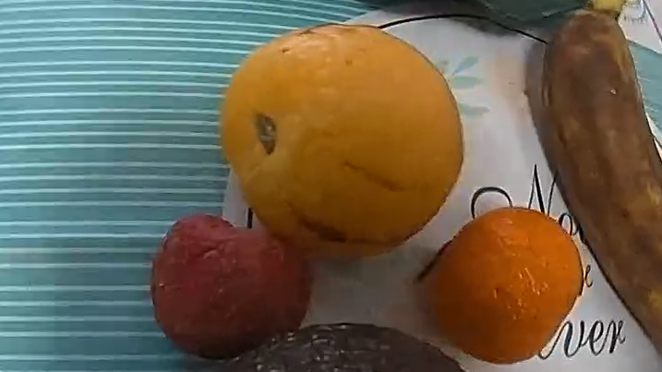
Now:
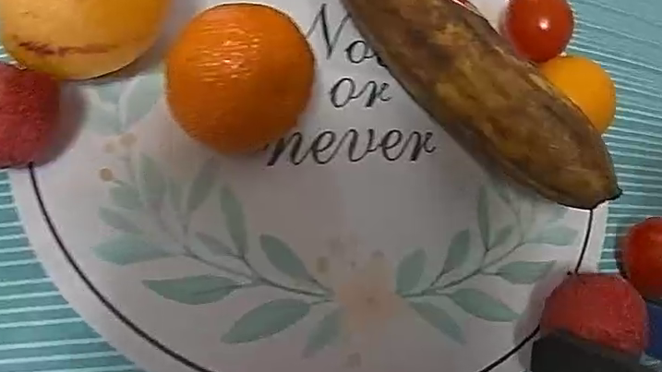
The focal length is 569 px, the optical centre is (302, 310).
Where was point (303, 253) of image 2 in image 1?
out of view
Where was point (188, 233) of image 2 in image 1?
out of view
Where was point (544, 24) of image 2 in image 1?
out of view
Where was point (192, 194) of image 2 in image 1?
out of view
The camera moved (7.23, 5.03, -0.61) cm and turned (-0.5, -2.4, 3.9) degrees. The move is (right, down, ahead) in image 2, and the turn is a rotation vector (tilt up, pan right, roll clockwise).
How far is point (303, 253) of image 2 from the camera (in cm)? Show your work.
In image 1: out of view, so can't triangulate
Depth by eye ≈ 15.3 cm
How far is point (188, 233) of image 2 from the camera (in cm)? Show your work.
In image 1: out of view, so can't triangulate
Depth by eye ≈ 14.8 cm
